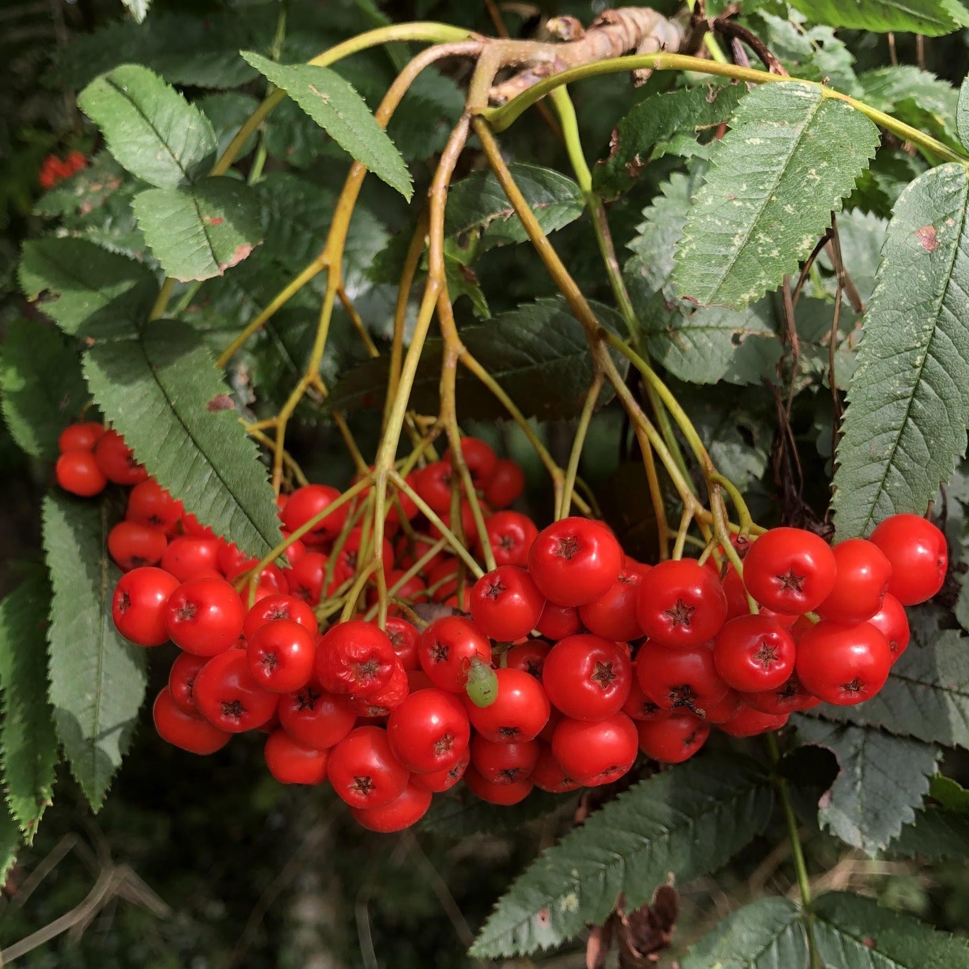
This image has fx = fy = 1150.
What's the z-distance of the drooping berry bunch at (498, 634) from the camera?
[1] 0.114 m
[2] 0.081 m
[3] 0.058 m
1
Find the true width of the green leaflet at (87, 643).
0.011 m
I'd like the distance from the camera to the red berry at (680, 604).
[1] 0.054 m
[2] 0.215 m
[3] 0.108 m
3
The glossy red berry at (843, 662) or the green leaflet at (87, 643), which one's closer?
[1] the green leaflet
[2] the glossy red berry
2
